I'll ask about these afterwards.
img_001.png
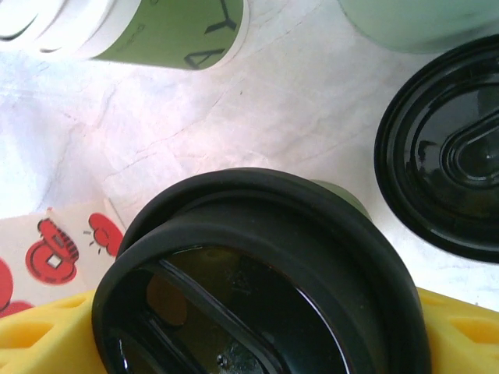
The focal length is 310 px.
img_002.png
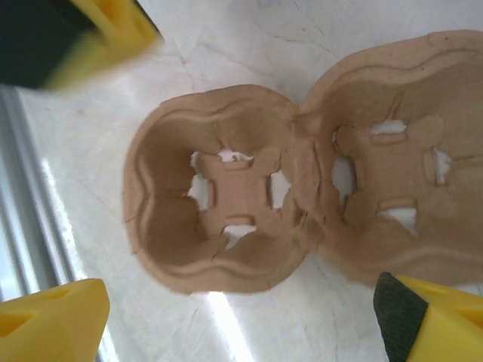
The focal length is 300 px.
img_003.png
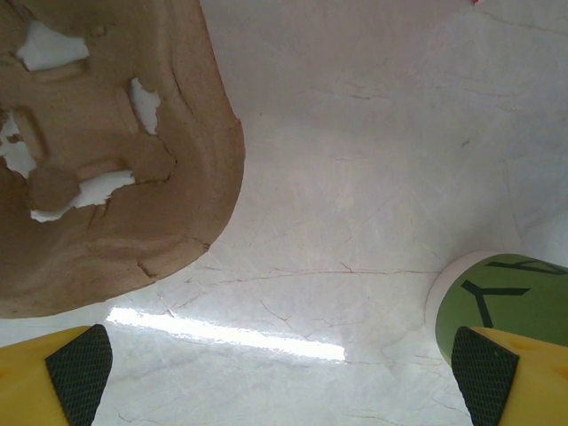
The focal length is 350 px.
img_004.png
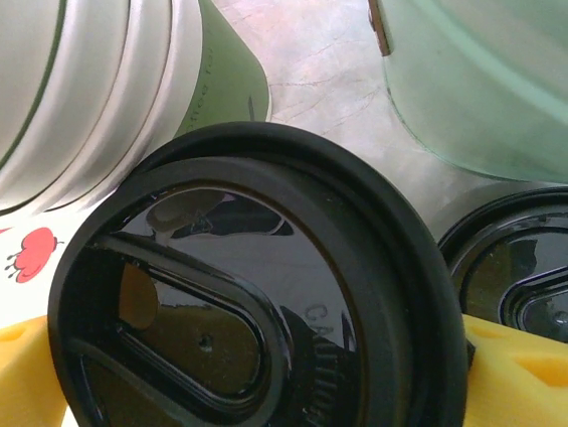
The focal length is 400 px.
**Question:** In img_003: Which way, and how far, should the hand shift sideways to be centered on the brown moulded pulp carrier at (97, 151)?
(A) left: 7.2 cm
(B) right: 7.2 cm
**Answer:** A

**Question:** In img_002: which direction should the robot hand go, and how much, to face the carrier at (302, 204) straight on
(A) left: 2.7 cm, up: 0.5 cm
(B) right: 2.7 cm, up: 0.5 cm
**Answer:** B

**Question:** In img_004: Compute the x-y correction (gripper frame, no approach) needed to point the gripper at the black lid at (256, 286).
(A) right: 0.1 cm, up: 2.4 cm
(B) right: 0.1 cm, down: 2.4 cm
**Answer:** A

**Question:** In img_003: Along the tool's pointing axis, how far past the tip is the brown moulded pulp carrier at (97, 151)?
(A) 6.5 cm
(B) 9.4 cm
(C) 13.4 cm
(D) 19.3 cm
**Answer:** A

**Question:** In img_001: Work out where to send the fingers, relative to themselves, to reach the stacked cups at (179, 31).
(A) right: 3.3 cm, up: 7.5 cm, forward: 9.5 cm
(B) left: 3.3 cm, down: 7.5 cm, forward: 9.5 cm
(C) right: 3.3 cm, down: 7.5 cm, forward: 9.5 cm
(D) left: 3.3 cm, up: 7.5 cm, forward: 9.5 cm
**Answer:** D

